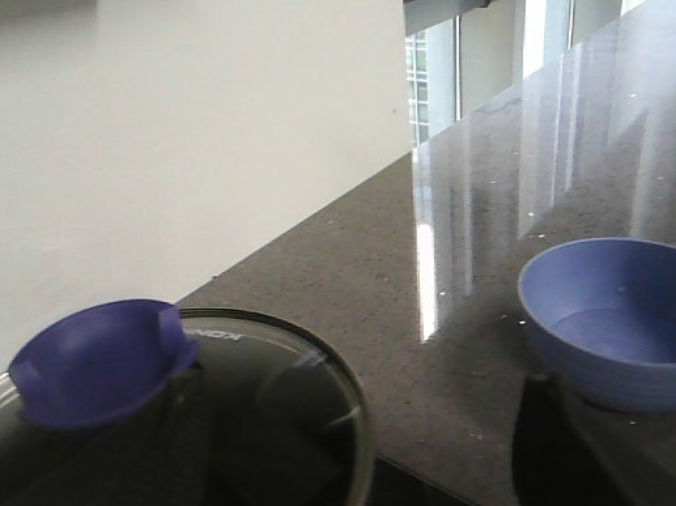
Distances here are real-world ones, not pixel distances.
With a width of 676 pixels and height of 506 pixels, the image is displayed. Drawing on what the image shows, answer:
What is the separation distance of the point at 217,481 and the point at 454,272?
1.185 feet

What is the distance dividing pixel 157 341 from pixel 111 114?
12.00 inches

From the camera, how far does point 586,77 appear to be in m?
1.041

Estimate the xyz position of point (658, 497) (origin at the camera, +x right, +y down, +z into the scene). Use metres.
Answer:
(0.037, 0.028, 0.075)

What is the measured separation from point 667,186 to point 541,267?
315 mm

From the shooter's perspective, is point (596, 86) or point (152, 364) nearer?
point (152, 364)

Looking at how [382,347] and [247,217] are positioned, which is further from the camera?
[247,217]

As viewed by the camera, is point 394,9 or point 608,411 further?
point 394,9

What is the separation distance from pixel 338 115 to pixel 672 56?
0.726 metres

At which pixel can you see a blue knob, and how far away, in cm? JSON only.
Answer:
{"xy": [100, 361], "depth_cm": 24.1}

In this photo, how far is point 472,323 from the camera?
1.736 ft

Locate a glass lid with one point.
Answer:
[276, 433]

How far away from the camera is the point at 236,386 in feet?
0.983

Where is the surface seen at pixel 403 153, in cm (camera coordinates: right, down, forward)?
(8.6, -13.1, 83.9)

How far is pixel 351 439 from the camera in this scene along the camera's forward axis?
0.856 feet

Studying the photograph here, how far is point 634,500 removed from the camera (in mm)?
74

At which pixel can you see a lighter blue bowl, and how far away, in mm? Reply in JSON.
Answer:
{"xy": [641, 322], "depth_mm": 483}

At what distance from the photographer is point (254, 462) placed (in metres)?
0.281

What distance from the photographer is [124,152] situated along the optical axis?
1.674 feet

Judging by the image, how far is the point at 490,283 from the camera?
575mm
